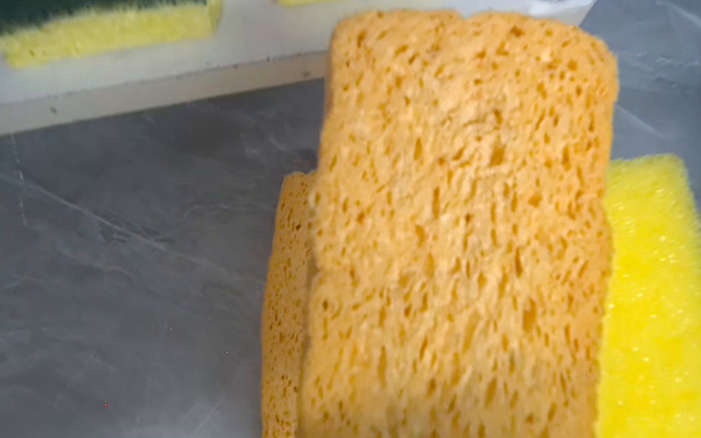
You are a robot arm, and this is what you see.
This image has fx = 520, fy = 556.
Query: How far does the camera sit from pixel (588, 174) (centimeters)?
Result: 8 centimeters or so.
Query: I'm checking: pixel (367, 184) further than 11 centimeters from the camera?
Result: no
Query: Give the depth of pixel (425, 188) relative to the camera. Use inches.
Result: Approximately 3 inches.
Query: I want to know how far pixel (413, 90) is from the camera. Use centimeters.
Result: It's about 9 centimeters away.
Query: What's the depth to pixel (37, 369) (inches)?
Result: Roughly 9 inches from the viewpoint.
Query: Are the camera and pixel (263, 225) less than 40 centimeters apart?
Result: yes
